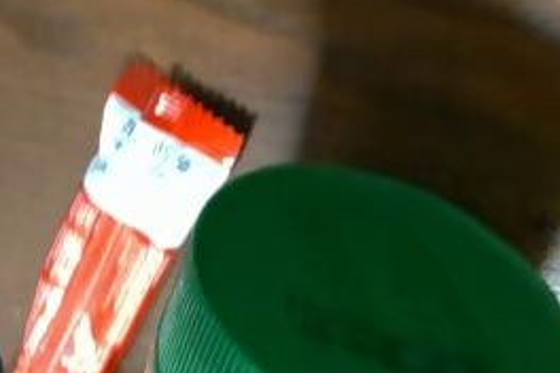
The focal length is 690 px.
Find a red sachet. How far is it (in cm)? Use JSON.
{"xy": [166, 155], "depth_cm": 15.4}
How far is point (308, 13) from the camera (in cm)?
13.8
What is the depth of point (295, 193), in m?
0.12
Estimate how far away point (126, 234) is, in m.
0.16
